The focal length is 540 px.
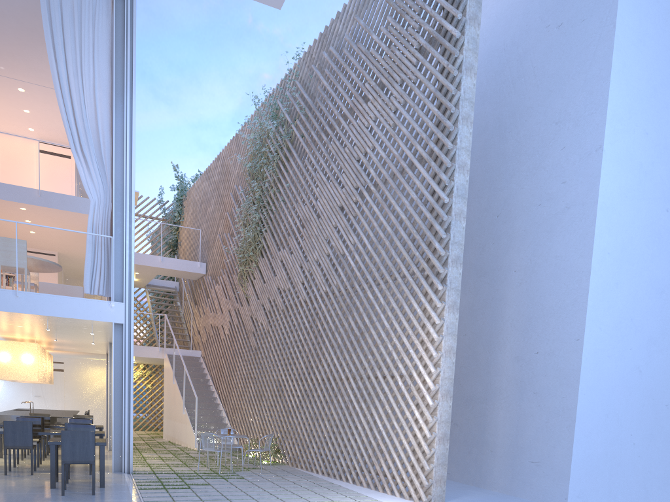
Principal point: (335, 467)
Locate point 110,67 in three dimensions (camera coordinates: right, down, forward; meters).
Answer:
(-1.76, -3.13, 4.21)

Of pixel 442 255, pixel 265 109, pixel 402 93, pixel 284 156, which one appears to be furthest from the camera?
pixel 265 109

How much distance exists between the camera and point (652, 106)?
12.3ft

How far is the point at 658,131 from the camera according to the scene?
3.80m

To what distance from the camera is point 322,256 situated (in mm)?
5007

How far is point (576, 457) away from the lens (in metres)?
3.87

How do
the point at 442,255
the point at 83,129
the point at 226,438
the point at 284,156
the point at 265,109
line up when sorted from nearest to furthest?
the point at 442,255, the point at 83,129, the point at 226,438, the point at 284,156, the point at 265,109

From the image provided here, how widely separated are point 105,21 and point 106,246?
167cm

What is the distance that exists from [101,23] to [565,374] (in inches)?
175

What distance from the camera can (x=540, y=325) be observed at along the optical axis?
4136 millimetres

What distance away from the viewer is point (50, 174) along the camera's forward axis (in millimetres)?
6725

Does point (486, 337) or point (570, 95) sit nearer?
point (570, 95)

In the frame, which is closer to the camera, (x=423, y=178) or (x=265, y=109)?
(x=423, y=178)

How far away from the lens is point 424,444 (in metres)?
3.77

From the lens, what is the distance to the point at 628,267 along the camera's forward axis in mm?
3844

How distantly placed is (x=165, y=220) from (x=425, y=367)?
788 cm

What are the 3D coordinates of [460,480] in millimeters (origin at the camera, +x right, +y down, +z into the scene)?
(1174, 127, 5044)

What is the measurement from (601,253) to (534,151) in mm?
1124

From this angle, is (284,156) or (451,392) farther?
(284,156)

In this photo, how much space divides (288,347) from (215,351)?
2.37 m

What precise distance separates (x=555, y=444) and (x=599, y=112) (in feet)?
7.45

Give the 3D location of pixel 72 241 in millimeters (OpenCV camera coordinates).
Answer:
(-3343, -2876, 6851)

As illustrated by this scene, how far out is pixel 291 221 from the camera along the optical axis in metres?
5.56
